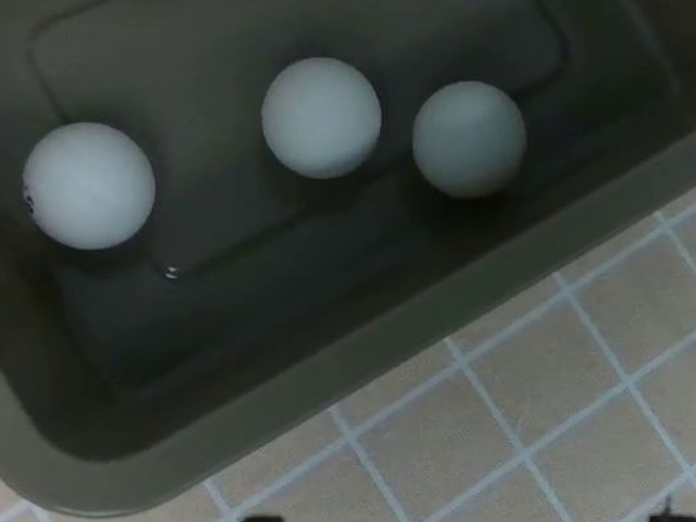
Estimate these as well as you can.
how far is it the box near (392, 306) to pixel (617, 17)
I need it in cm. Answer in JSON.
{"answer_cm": 19.2}
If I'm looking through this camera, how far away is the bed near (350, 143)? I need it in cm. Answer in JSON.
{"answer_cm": null}
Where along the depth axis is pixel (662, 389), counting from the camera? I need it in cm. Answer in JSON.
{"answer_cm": 41.7}
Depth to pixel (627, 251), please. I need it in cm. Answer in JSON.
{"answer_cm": 42.7}
